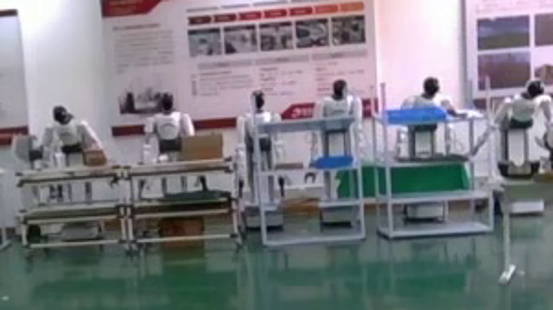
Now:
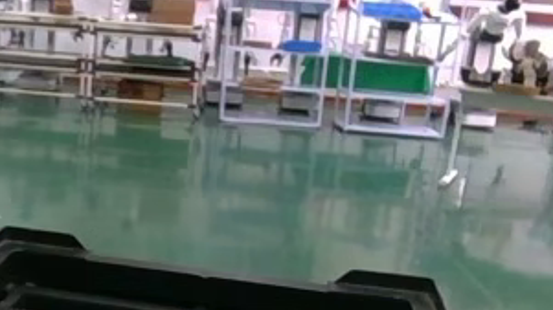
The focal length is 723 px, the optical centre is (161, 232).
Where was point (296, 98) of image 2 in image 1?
[336, 211]
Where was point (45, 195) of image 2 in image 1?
out of view
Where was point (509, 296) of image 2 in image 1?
out of view
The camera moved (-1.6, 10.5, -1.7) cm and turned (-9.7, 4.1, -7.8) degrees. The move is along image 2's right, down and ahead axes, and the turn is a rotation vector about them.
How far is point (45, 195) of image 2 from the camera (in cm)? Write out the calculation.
Match in image 1: out of view, so can't triangulate
Estimated depth ≈ 378.8 cm
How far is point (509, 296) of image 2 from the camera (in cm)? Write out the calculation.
Match in image 1: out of view, so can't triangulate
Estimated depth ≈ 297.0 cm
